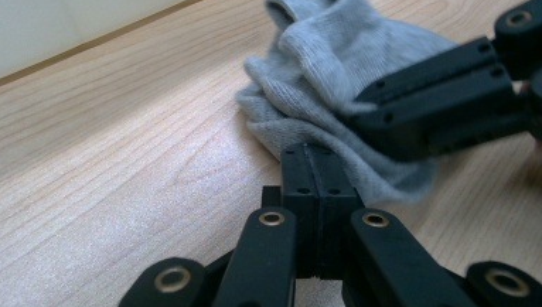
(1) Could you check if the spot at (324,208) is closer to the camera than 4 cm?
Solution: No
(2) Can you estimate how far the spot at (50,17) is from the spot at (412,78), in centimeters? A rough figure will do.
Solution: 13 cm
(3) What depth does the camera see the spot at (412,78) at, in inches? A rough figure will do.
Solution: 3 in
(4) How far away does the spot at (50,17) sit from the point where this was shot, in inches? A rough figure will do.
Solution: 5 in
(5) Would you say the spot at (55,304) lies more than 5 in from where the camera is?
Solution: No
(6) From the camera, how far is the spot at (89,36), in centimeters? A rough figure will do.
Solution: 13 cm
